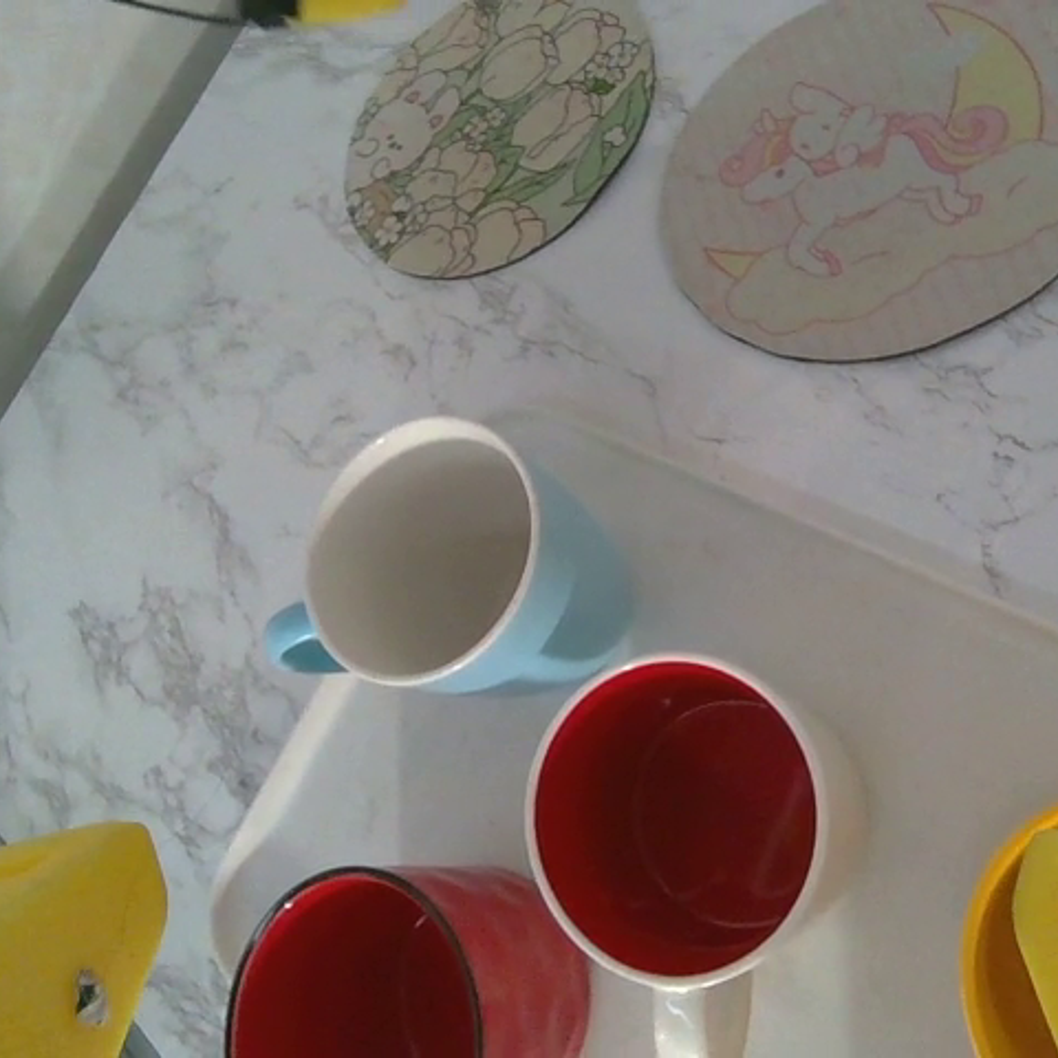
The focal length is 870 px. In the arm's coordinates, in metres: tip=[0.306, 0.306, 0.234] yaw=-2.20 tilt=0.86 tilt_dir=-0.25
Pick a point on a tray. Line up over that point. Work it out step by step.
Tray: at (937, 640)
Going straight down, the gripper lands at: (813, 862)
Error right in the image ≈ 0.033 m
Error up in the image ≈ 0.069 m
Image right, in the arm's axes = (cos(yaw), sin(yaw)) = (cos(-2.20), sin(-2.20)) = (-0.589, -0.808)
Image up, in the arm's axes = (-sin(yaw), cos(yaw)) = (0.808, -0.589)
Move = error right · image right + error up · image up = 0.033 · (-0.589, -0.808) + 0.069 · (0.808, -0.589) = (0.036, -0.067) m
New position = tip + move = (0.306, 0.306) + (0.036, -0.067) = (0.342, 0.239) m
Distance to move = √(0.036² + (-0.067)²) = 0.076 m
Lined up to begin with (within 0.02 m)? 0.076 ≥ 0.02, so no
